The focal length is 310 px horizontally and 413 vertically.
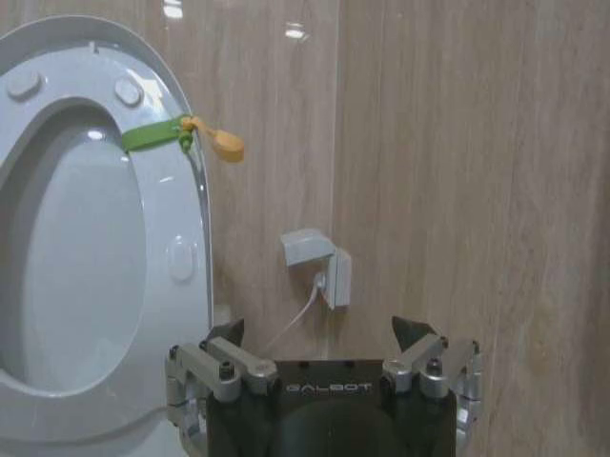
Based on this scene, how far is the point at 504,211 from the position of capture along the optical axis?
32.8 cm

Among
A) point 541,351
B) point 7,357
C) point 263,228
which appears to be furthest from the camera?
point 263,228

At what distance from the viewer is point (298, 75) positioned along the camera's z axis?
2.515ft

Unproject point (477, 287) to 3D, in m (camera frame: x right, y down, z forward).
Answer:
(0.197, 0.048, 0.363)

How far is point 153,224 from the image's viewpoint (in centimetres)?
40.4

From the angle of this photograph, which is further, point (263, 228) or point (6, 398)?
point (263, 228)

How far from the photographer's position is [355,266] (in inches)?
28.34

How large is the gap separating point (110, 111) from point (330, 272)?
47.0 cm

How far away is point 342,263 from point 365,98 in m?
0.278

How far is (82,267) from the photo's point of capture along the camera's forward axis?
0.439m

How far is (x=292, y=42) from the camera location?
763 mm

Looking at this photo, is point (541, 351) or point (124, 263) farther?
point (124, 263)

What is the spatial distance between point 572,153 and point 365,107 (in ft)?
1.483

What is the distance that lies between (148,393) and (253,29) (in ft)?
2.095

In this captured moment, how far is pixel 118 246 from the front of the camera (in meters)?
0.447

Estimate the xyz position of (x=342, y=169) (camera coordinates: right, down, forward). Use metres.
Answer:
(0.082, -0.118, 0.782)

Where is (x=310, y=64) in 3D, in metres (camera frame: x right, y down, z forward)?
(0.000, -0.315, 0.772)

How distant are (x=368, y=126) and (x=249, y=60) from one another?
12.40 inches

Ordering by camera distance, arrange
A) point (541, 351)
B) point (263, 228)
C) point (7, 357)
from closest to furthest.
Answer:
point (541, 351), point (7, 357), point (263, 228)

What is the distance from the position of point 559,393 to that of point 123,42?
2.106 ft

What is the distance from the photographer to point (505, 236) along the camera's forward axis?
32.6cm

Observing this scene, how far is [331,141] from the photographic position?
78.4 cm
